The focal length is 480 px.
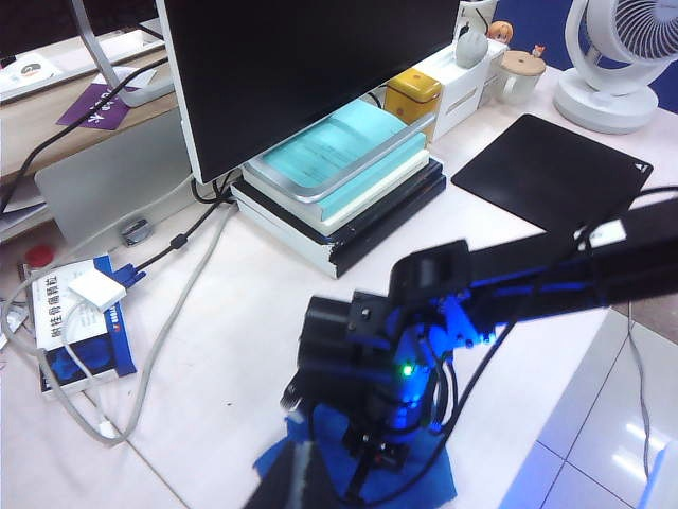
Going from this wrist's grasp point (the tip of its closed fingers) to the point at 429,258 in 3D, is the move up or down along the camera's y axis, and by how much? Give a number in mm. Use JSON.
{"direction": "up", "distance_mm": 36}

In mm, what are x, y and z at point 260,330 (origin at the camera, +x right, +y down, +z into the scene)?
(-114, 97, 625)

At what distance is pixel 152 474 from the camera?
499mm

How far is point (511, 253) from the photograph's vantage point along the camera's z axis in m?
0.31

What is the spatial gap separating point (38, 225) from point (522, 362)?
679 mm

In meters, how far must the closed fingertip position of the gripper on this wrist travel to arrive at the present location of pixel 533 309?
0.25

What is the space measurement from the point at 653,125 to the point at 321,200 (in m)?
0.81

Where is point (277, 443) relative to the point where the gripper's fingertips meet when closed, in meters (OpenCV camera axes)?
(-0.068, 0.166, 0.430)

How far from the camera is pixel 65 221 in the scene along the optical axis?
624 mm

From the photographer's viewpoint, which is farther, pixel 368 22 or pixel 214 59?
pixel 368 22

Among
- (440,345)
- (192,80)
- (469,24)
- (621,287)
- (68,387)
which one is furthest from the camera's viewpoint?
(469,24)

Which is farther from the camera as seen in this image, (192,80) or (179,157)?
(179,157)

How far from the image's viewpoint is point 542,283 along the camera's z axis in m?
0.29

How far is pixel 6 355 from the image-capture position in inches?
22.83

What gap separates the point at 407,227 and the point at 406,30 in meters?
0.29

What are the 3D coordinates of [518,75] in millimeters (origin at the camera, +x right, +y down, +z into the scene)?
(341, -360, 968)

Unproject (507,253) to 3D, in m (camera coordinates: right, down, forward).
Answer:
(0.103, -0.001, 0.311)

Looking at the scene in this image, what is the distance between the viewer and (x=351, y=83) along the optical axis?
0.65 m

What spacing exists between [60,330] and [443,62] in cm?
75.7

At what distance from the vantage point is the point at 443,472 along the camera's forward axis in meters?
0.49

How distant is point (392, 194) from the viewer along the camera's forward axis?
0.75 metres

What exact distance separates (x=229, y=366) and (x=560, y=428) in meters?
1.23

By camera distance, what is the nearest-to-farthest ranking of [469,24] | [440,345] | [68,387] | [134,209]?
[440,345]
[68,387]
[134,209]
[469,24]

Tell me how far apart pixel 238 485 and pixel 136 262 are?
352 mm

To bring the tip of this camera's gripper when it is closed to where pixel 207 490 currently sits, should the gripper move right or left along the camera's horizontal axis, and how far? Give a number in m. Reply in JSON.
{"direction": "left", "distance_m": 0.134}

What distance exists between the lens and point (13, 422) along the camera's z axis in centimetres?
52.6

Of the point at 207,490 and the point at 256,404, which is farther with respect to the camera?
the point at 256,404
